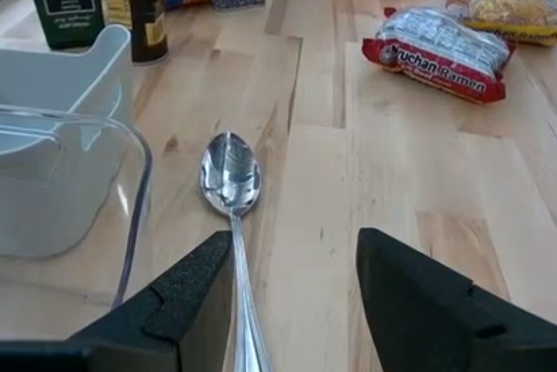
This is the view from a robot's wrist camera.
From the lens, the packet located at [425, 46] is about 15 inches away.
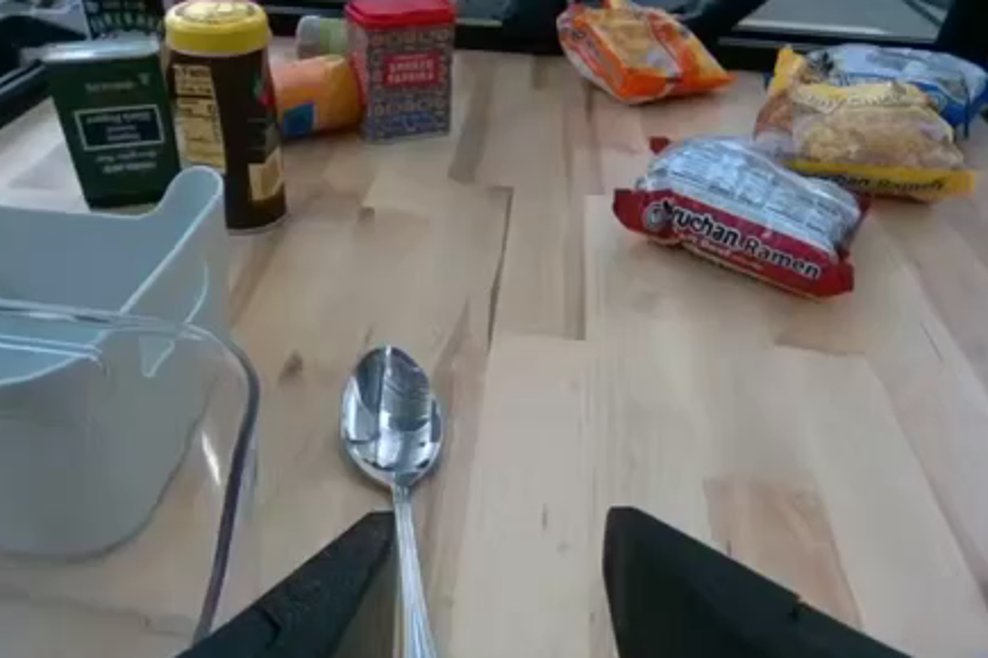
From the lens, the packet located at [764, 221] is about 14 inches away.
